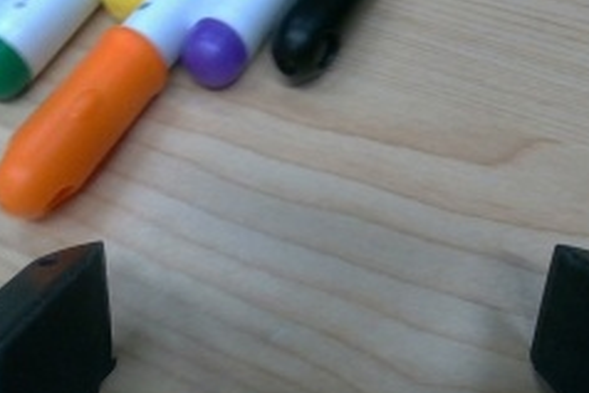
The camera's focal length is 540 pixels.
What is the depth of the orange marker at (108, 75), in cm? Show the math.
Real size ≈ 1.6 cm
Opposite edges: (87, 56), (144, 107)
Apparent size = √((144 − 87)² + (107 − 56)²) = 76 px
Depth = focal length × real size ÷ apparent size = 540 × 1.6 ÷ 76 = 11.4 cm
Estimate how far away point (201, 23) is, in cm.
12.5
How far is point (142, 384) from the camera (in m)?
0.101
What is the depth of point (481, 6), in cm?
14.7
